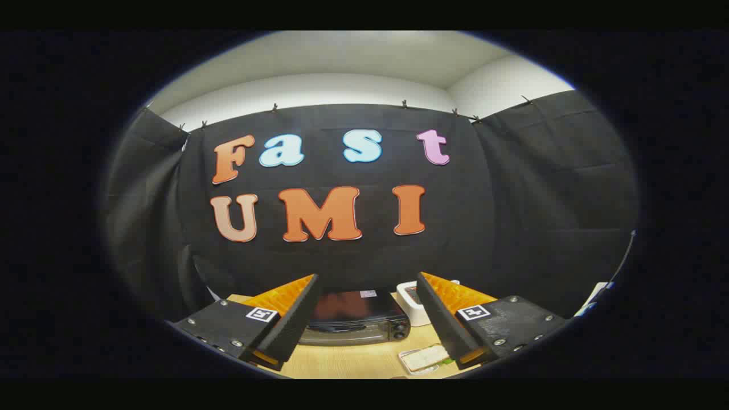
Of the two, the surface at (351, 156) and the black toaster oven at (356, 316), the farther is the surface at (351, 156).
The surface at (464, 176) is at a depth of 0.99 metres.
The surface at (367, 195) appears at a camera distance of 0.89 metres.
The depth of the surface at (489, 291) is 0.98 metres.
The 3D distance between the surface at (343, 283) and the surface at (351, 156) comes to 0.73 metres.
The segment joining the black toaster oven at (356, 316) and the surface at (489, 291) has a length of 1.07 metres.
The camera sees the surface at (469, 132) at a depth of 1.01 metres.
